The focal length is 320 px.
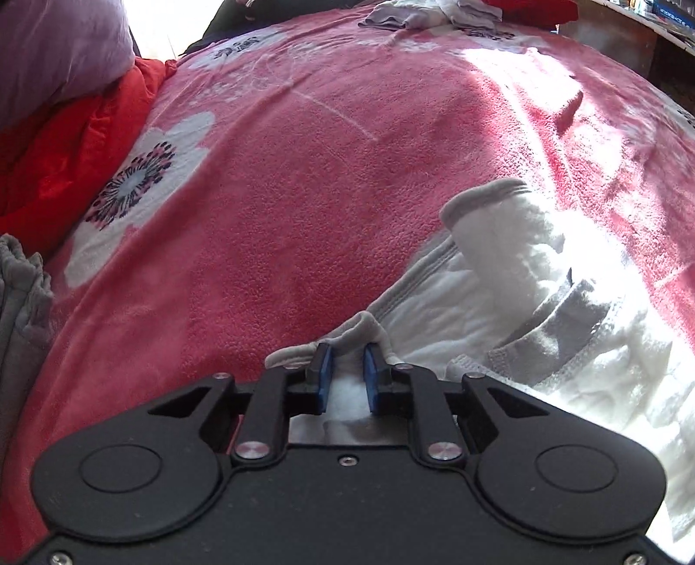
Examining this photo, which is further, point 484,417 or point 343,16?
point 343,16

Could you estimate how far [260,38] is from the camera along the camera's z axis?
19.61 inches

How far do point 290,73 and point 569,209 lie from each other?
1.127 feet

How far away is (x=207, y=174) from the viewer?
0.747 feet

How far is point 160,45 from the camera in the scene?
6.355 ft

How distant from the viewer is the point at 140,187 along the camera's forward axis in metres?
0.258

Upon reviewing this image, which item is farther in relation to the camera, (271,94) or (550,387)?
(271,94)

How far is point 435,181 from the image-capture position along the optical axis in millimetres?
193

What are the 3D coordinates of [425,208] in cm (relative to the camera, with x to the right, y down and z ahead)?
(4.4, -4.2, 18.2)

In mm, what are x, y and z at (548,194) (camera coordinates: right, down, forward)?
(132, -56, 179)

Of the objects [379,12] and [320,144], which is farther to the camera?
[379,12]

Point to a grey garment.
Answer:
(21, 313)

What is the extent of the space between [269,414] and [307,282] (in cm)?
9.8

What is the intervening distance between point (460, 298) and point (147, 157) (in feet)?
1.151

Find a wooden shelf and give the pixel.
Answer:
[643,38]

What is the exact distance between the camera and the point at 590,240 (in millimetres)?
161

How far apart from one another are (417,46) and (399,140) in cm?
26.2

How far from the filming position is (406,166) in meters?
0.203

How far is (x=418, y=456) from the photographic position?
59 millimetres

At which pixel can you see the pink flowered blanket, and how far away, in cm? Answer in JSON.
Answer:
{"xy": [304, 195], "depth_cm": 20.1}
